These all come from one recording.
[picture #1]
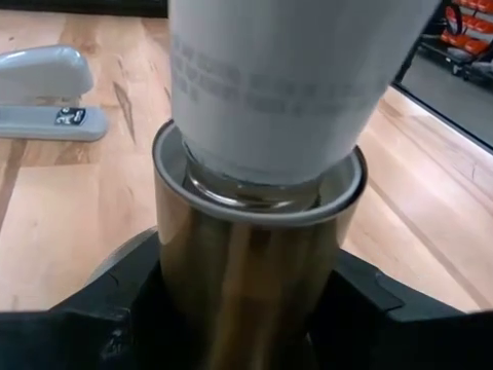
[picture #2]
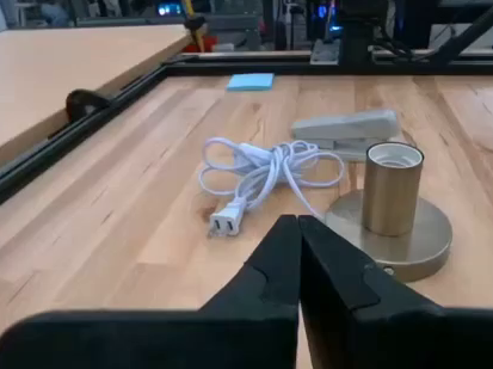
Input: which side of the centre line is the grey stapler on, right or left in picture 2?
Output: right
